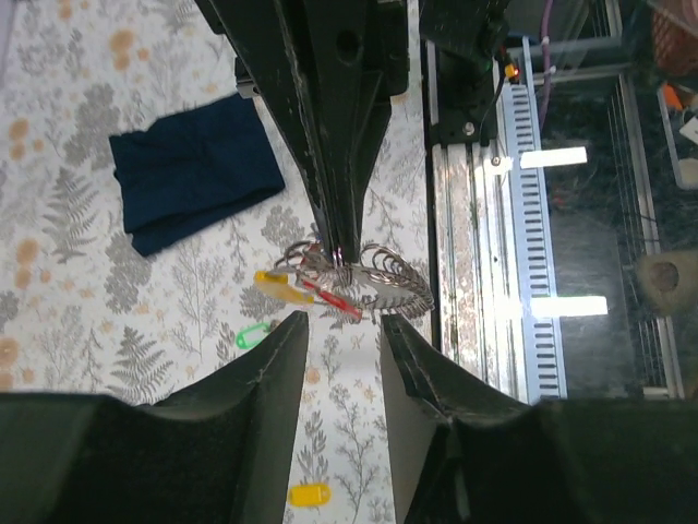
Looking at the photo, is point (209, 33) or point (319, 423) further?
point (209, 33)

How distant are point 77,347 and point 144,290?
0.121 m

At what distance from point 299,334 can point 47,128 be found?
75.7 cm

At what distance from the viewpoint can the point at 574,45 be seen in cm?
53.3

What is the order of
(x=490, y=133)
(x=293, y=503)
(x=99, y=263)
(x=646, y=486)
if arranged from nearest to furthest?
(x=646, y=486) → (x=293, y=503) → (x=490, y=133) → (x=99, y=263)

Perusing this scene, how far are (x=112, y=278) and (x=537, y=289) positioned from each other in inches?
21.72

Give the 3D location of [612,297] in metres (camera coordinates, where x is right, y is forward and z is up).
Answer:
(0.285, 0.458, -0.033)

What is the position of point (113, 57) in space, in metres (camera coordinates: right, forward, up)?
(-0.383, 0.677, 0.339)

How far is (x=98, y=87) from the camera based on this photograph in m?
0.669

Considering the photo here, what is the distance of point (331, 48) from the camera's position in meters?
0.131

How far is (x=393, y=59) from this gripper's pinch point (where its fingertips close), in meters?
0.109

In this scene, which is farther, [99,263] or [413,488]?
[99,263]

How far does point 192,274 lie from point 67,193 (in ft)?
0.851

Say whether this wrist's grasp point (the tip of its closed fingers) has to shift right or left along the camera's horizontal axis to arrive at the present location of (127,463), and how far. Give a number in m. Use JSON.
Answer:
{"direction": "left", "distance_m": 0.017}

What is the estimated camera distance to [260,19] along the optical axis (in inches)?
5.04

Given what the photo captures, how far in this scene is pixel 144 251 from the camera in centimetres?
56.7

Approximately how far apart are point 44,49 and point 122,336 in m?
0.531

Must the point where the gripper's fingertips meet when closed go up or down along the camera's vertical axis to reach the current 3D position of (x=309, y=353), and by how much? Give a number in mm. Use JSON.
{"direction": "down", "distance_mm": 84}

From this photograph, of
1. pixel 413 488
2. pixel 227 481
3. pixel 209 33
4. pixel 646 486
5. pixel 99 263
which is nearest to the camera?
pixel 646 486

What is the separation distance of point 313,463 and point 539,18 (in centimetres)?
62.6

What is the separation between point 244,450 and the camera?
0.222ft

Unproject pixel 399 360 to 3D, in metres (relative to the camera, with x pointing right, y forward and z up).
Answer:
(0.012, 0.104, -0.023)

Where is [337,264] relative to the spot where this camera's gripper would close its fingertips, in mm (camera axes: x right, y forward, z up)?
(-2, 22, 20)

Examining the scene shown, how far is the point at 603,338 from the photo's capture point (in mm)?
451

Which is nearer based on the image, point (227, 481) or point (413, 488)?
point (227, 481)

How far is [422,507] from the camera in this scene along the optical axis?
7.5 centimetres

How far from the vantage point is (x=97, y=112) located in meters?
0.658
